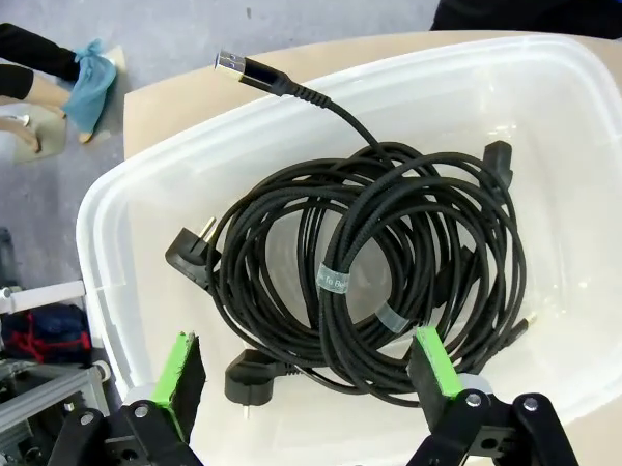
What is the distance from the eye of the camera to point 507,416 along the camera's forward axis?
0.292ft

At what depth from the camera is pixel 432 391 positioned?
108 millimetres

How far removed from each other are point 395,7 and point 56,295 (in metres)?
1.577

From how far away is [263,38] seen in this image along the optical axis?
3.969ft

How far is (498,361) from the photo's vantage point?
23.8 centimetres

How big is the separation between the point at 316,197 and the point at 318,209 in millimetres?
40

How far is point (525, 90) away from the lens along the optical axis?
0.204m

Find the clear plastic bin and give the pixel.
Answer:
(113,225)

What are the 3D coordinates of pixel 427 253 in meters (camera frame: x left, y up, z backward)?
(-0.065, -0.011, -0.202)

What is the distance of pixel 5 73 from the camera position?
0.855m

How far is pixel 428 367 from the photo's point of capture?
4.50 inches

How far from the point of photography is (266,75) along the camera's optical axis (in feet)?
0.481

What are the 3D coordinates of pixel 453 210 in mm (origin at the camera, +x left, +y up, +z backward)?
(-80, 13, -199)

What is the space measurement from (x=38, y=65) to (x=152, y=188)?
1319mm

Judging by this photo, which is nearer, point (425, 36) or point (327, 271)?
point (327, 271)

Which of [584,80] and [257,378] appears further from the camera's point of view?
[257,378]

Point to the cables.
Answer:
(376,271)

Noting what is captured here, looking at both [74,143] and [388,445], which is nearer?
[388,445]

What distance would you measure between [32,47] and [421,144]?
53.92 inches
